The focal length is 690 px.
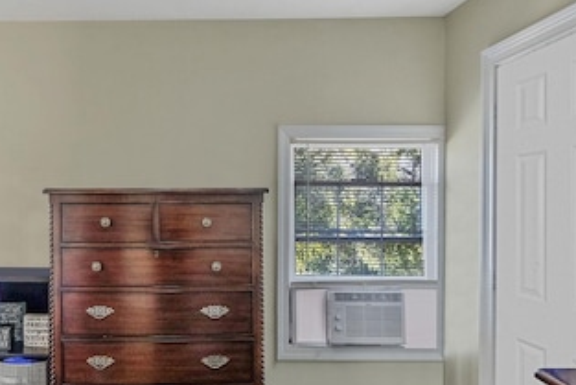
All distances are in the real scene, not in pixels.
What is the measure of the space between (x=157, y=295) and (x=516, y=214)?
5.16ft

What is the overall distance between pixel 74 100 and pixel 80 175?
41cm

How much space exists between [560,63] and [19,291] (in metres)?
2.63

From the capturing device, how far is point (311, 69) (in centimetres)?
388

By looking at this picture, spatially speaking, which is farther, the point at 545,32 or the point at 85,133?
the point at 85,133

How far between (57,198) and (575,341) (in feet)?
6.98

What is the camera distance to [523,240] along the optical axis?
3.08m

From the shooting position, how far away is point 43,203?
142 inches

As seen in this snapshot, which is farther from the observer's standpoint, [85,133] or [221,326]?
[85,133]

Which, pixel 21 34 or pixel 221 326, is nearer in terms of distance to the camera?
pixel 221 326

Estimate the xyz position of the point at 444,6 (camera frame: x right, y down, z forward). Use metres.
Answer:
(0.77, -0.93, 3.82)

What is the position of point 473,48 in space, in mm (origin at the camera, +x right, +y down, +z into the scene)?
(873, -678, 3633)

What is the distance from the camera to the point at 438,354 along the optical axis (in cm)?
388

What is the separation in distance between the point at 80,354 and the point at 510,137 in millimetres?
2093

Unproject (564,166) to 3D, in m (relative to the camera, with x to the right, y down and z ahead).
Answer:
(1.01, -0.08, 2.80)

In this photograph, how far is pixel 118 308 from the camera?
2.92 meters

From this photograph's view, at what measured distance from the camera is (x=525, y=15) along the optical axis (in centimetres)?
317

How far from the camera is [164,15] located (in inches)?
145

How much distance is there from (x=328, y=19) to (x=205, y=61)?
2.28ft

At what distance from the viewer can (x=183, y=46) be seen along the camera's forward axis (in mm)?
3789

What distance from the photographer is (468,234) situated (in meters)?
3.62
